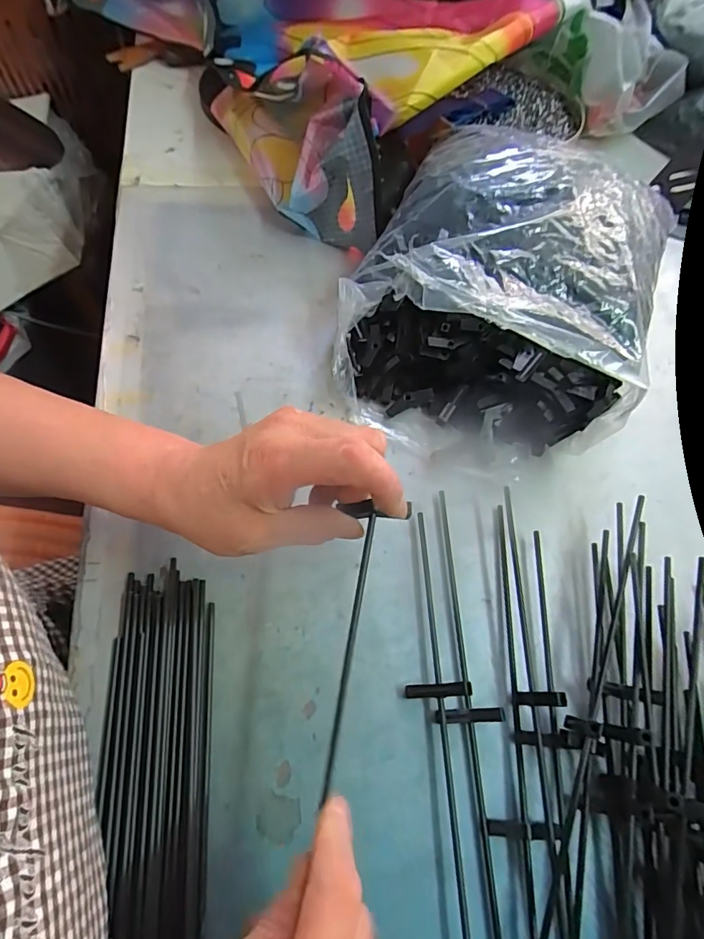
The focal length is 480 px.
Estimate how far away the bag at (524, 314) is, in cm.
39.5
